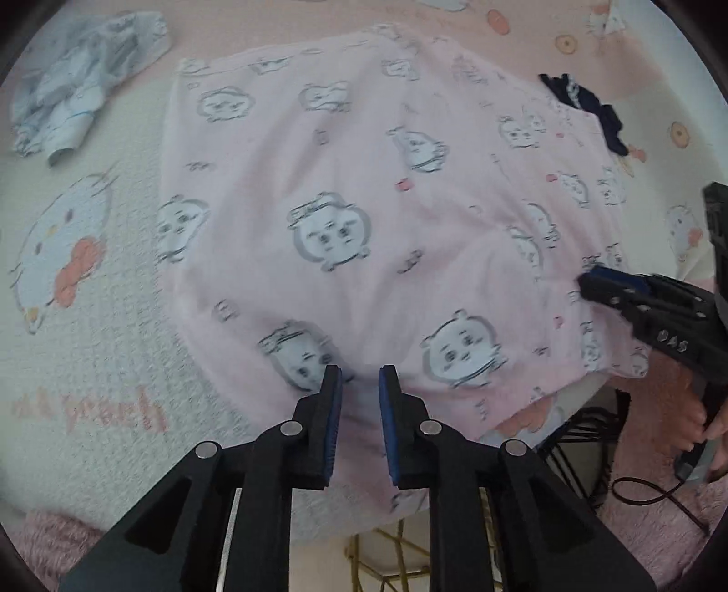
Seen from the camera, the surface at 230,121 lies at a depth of 14.4 cm.
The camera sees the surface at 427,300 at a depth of 13.9 cm.
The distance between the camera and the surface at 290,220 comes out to 13.5 cm.
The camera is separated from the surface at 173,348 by 11.1 cm.
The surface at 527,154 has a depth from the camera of 19.3 cm.
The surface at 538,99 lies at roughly 24.5 cm from the camera.
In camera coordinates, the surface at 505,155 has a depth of 18.2 cm.
